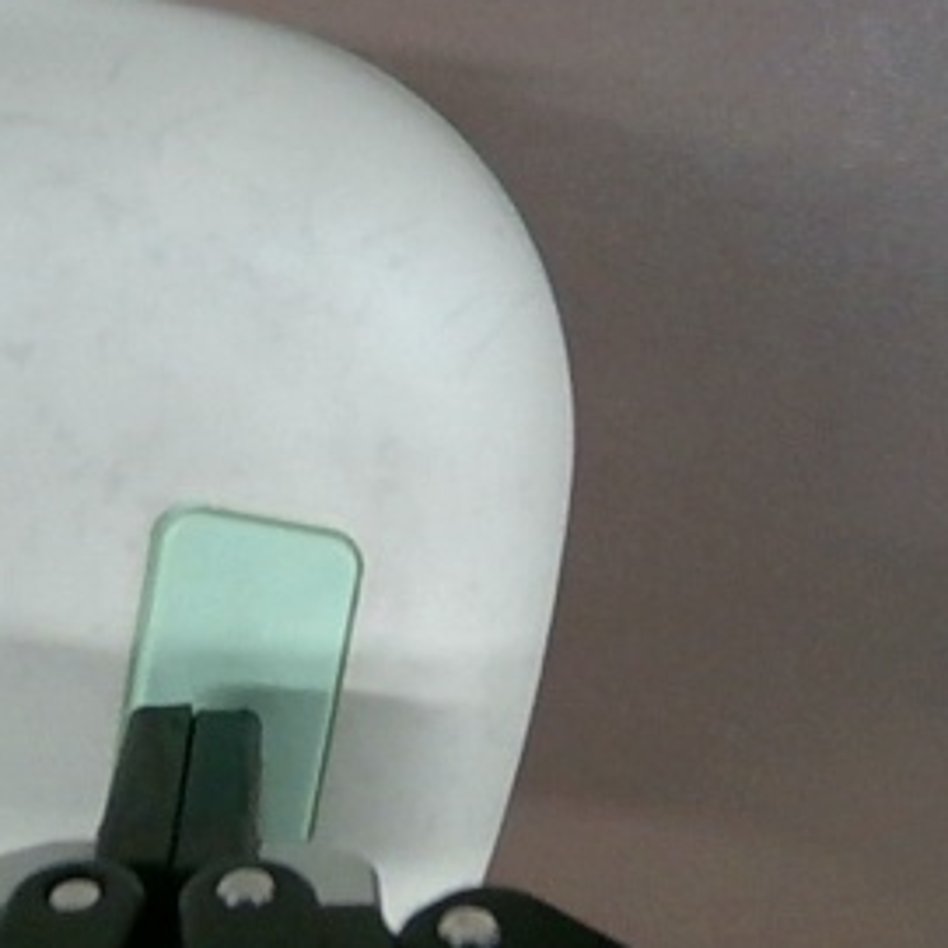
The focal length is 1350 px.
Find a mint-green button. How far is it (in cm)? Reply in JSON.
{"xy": [250, 599], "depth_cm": 16.4}
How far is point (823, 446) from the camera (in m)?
0.34
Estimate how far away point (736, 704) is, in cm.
34.5
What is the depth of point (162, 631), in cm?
16.4
